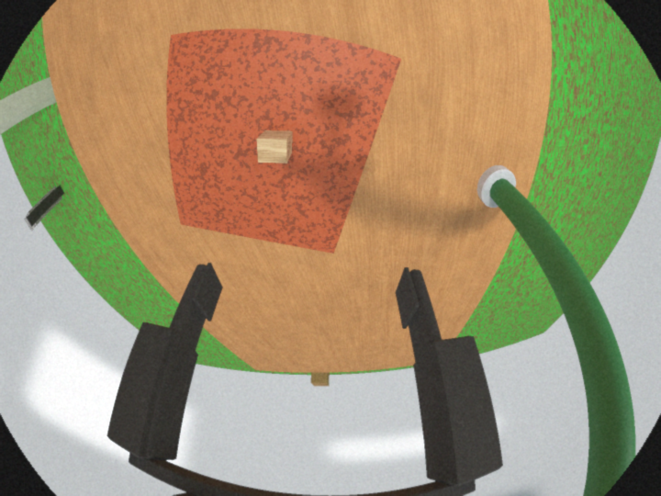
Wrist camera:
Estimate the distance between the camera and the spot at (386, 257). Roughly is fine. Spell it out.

Fifty-three centimetres.

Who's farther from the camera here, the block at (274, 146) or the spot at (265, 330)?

The spot at (265, 330).

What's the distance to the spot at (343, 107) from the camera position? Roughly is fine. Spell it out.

Thirty centimetres.

